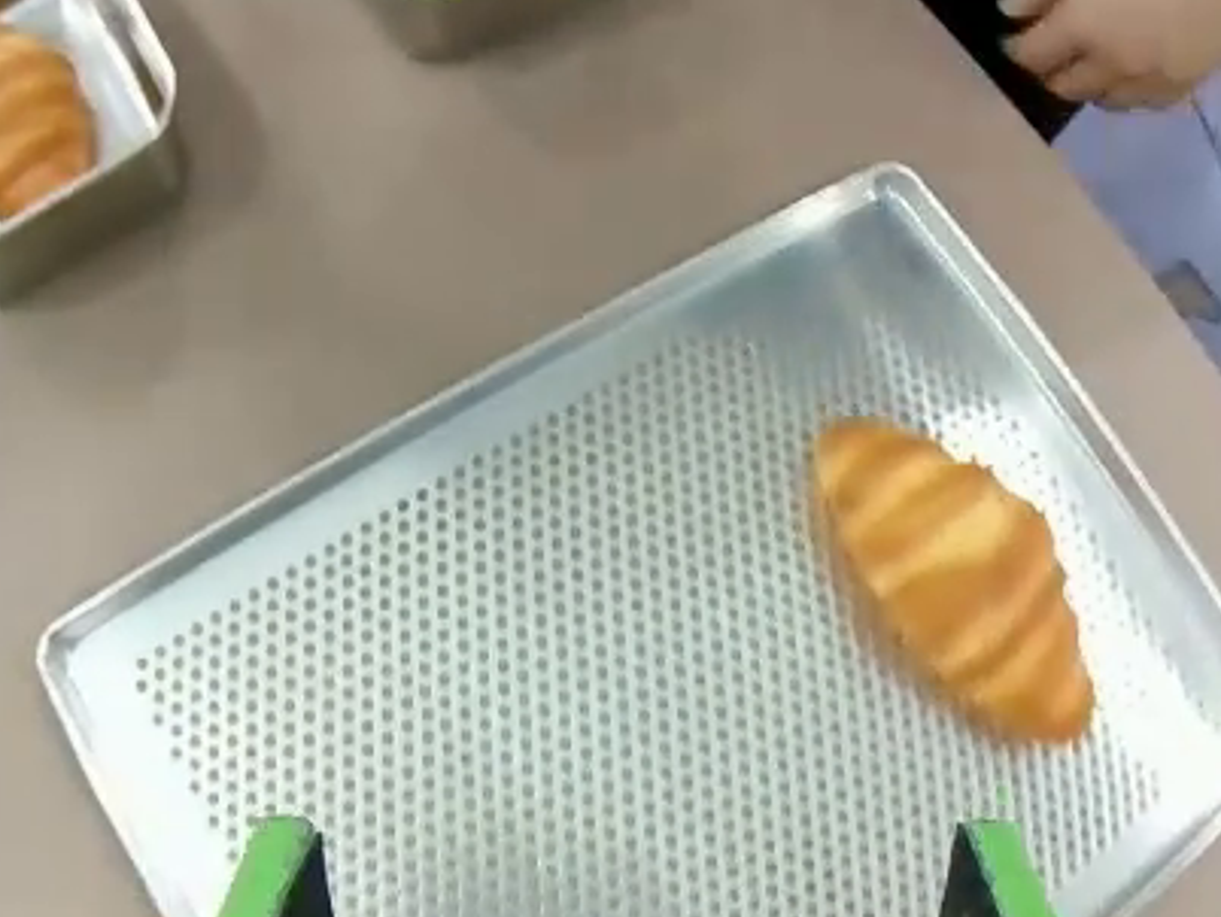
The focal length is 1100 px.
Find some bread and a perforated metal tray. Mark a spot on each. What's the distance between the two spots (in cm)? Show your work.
Bread: at (952, 557), depth ~ 36.6 cm
Perforated metal tray: at (533, 642), depth ~ 39.1 cm
Difference in the image plane ~ 14.8 cm
Depth difference = 39.1 - 36.6 = 2.5 cm
Straight-line distance = sqrt(difference in the image plane**2 + depth difference**2) = sqrt(14.8**2 + 2.5**2) = 15.0 cm
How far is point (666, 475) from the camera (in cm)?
41.3
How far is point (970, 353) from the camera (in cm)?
44.1
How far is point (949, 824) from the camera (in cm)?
38.7
